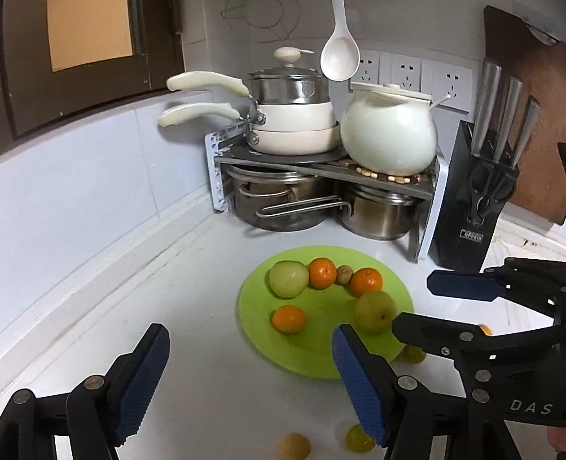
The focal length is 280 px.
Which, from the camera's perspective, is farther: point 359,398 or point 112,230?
point 112,230

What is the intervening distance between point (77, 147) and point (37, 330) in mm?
253

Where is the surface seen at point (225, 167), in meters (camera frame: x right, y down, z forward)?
(-0.108, -0.122, 0.517)

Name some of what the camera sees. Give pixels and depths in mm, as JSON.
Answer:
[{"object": "white ladle", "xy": [339, 55], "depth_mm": 400}, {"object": "green plate", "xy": [312, 358], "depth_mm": 267}, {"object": "white pot", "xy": [388, 135], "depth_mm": 343}, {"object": "small green fruit", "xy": [359, 439], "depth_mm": 181}, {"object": "rack", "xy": [326, 167], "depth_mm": 424}, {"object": "small yellow-brown fruit", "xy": [294, 446], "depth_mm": 178}]

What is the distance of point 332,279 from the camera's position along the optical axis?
14.09 inches

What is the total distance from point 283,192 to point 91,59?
1.308 ft

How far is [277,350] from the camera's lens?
272 millimetres

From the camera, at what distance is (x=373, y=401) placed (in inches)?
2.70

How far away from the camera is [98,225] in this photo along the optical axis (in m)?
0.334

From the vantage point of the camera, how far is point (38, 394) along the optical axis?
0.191m

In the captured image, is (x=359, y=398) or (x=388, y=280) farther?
(x=388, y=280)

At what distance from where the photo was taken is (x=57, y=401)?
0.051 metres

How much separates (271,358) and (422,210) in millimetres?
439

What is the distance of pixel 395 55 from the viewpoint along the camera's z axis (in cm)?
43.9

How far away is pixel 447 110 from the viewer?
450 mm

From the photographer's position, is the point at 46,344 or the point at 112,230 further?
the point at 112,230

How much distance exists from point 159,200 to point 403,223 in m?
0.428

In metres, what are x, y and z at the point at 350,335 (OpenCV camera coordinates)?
(0.028, 0.042, 0.104)
